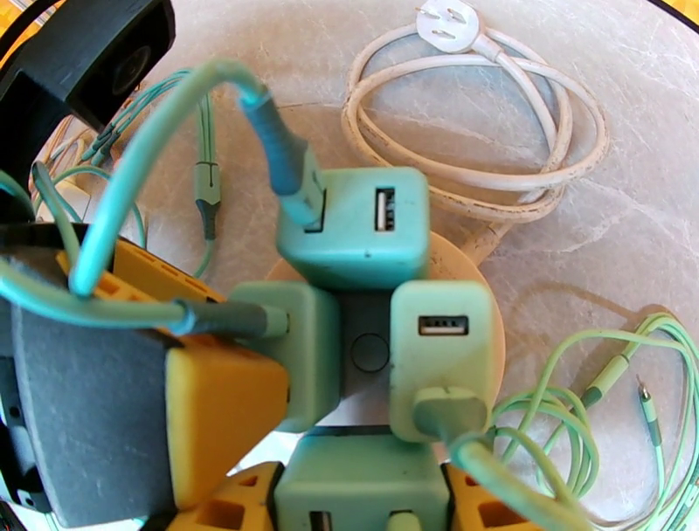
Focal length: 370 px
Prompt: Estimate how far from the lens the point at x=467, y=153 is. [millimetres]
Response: I'd say 164 millimetres.

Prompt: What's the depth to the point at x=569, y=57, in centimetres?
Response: Close to 16.1 centimetres.

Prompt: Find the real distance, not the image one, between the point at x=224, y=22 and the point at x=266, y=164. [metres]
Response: It comes to 0.149 metres.

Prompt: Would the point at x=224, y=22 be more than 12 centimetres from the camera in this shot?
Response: Yes

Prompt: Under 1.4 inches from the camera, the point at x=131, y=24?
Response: No

